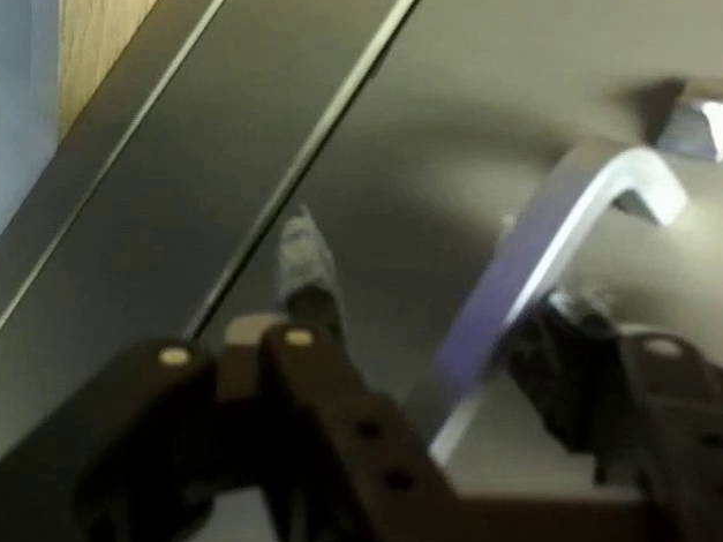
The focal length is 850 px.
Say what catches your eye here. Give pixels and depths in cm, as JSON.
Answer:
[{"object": "silver handle", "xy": [525, 254], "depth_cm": 15.8}]

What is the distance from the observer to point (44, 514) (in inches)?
3.41

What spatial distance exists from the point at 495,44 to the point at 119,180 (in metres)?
0.137

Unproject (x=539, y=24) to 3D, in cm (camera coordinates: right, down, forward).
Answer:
(4.5, -6.3, 22.2)

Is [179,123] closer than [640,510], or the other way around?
[640,510]

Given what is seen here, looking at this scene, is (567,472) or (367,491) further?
(567,472)

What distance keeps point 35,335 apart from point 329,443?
20.8 cm

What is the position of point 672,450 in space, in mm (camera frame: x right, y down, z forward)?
(34, 20, 101)

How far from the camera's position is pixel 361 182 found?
0.230m

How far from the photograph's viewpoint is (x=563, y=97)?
0.683 feet

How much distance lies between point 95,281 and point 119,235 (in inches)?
0.68

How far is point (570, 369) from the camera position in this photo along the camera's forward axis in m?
0.141

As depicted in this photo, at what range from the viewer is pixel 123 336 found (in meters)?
0.252

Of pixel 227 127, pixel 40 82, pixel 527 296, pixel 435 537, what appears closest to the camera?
pixel 435 537

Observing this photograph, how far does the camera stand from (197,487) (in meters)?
0.120

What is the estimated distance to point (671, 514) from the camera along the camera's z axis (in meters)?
0.090

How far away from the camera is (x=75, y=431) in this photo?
0.329 ft
